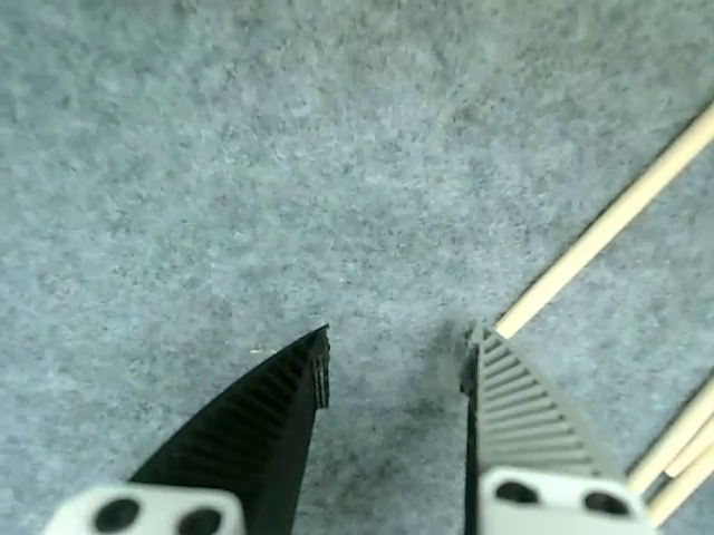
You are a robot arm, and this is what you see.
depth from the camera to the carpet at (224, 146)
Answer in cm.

The carpet at (224, 146) has a depth from the camera of 11.5 cm.

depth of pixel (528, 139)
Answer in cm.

Pixel (528, 139) has a depth from the camera of 11.5 cm.

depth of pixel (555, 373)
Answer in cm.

Pixel (555, 373) has a depth from the camera of 13.8 cm.

